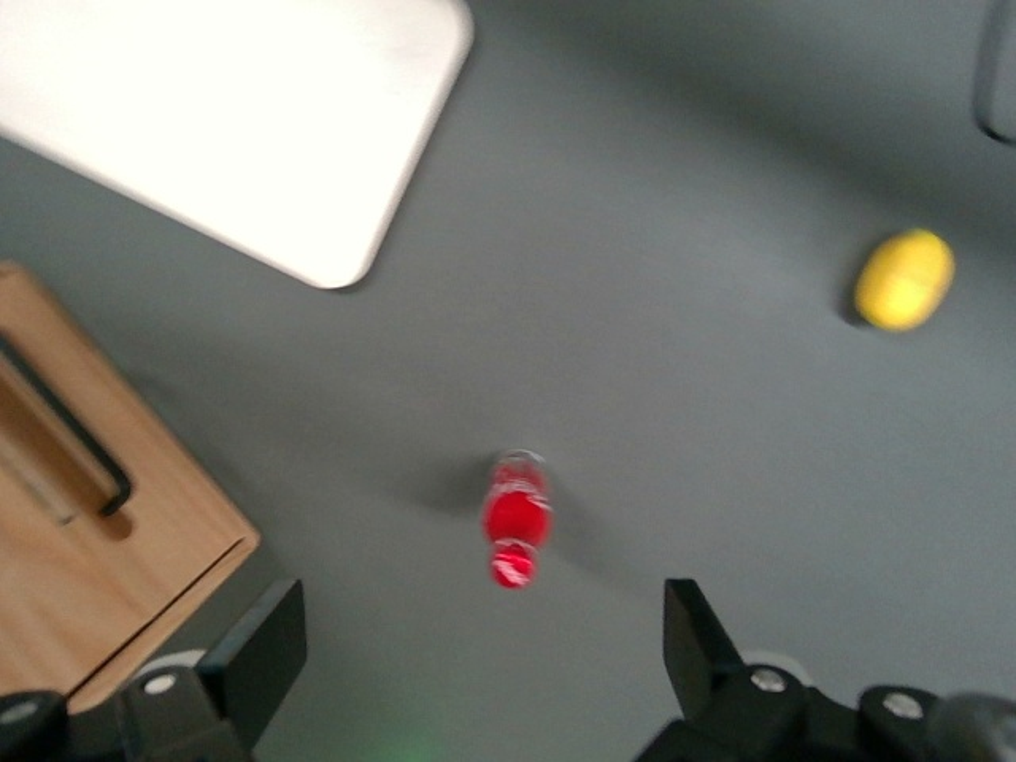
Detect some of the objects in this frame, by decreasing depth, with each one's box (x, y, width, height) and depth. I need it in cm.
- white tray: [0, 0, 471, 287], 53.0 cm
- yellow lemon: [854, 229, 100, 103], 50.5 cm
- red bottle: [483, 451, 69, 138], 46.3 cm
- wooden box: [0, 264, 259, 446], 45.7 cm

